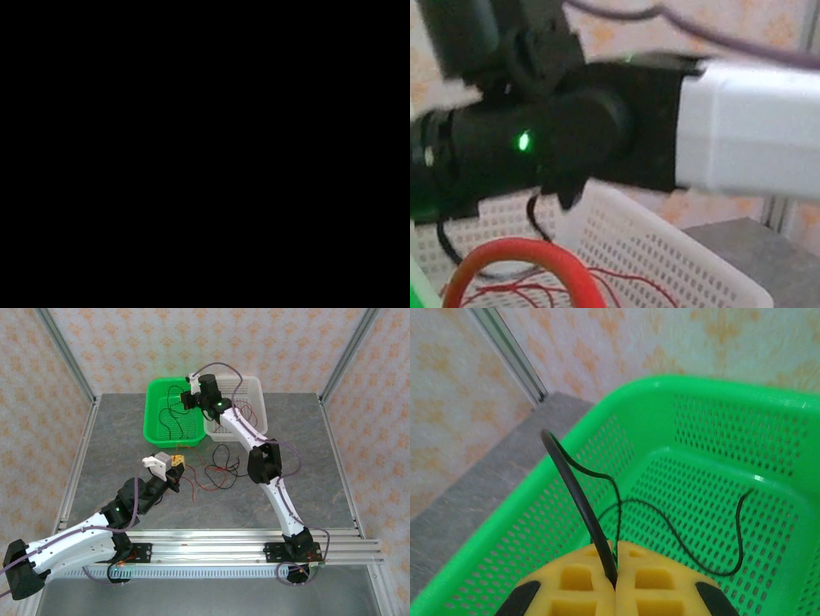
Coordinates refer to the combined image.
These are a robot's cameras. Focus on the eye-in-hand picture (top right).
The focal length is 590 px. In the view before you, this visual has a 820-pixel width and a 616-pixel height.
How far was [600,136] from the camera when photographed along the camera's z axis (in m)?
0.264

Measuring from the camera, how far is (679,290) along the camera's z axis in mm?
574

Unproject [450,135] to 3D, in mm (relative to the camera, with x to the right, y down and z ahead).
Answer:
(-88, -9, 326)

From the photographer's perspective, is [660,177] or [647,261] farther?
[647,261]

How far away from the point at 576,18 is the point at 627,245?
0.258 meters

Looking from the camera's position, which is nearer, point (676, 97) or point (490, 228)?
point (676, 97)

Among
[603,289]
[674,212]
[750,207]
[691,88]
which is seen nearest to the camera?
[691,88]

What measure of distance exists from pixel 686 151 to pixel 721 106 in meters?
0.025

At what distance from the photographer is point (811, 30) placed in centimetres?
87.2

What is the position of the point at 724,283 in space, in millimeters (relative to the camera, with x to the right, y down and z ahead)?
(100, 118, 530)

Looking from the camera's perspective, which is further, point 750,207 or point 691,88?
point 750,207

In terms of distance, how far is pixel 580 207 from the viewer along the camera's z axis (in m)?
0.720

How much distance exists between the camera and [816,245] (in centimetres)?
90.7

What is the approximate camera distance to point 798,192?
0.816ft

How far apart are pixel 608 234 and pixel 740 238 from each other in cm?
27.2

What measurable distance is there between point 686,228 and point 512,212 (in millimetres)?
293

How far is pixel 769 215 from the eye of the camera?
0.953 metres

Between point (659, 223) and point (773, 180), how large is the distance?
37.0cm

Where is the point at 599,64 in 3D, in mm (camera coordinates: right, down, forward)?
(-7, -39, 273)

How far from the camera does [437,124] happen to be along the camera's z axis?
0.325 meters

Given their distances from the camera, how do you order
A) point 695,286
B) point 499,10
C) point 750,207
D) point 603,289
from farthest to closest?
point 750,207 > point 603,289 > point 695,286 > point 499,10

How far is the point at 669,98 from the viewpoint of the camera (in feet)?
0.847

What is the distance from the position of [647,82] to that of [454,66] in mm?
103
